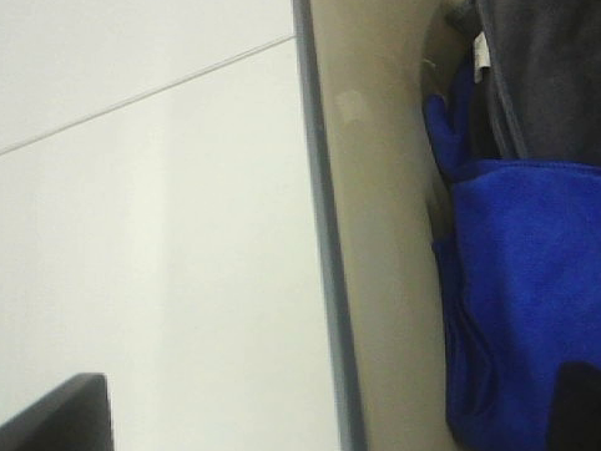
[request] Is the dark grey towel at (572, 74) left or right of the gripper, and by how much (mm)?
[reply] 137 millimetres to the right
[request] How far must I translate sideways so my jaws align with the blue towel at (572, 285) (mm)?
[reply] 118 millimetres to the right
[request] Compute the up-down displacement of the dark grey towel at (572, 74) from the gripper's pointing axis in the end effector's frame. Give it in mm.
[reply] 41 millimetres up
